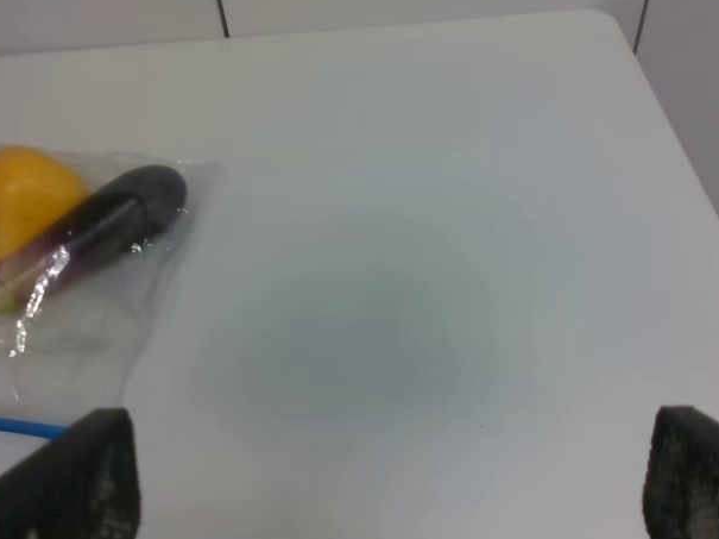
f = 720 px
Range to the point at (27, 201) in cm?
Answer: Roughly 47.1 centimetres from the viewpoint.
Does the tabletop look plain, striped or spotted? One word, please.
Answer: Plain
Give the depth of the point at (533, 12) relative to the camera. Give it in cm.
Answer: Roughly 64.9 centimetres.
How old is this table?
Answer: I can't tell the table's age from a photo.
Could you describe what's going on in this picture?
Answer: A pale table fills most of the view, and most of it is empty. At the left edge, a dark purple eggplant and a rounded yellow-orange item are in or under clear plastic, with part of something thin and blue below them. Two dark gripper fingers show at the bottom corners.
